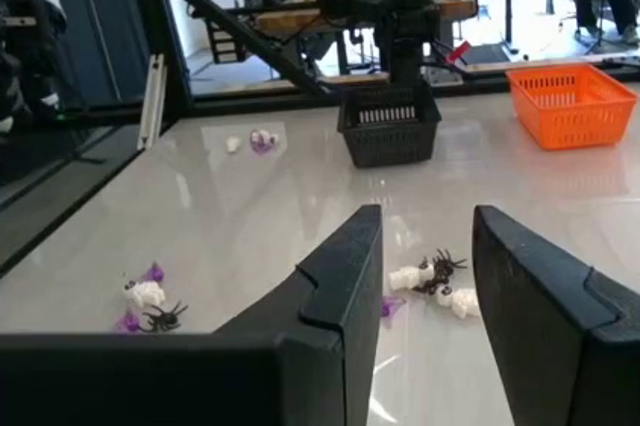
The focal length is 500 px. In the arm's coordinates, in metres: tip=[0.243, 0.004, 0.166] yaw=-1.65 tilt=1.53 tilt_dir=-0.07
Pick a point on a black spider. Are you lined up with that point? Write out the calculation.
Black spider: pixel (163, 322)
Going straight down, the gripper lands: below the image
Error right in the image ≈ -0.190 m
Error up in the image ≈ 0.181 m
Image right, in the arm's axes = (cos(yaw), sin(yaw)) = (cos(-1.65), sin(-1.65)) = (-0.079, -0.997)
Image up, in the arm's axes = (-sin(yaw), cos(yaw)) = (0.997, -0.079)
Move = error right * image right + error up * image up = -0.190 * (-0.079, -0.997) + 0.181 * (0.997, -0.079) = (0.195, 0.175) m
Goal = tip + move = (0.243, 0.004) + (0.195, 0.175) = (0.438, 0.179) m
Length of the move = sqrt(0.195^2 + 0.175^2) = 0.262 m
Lined up (within 0.02 m)? 0.262 >= 0.02, so no
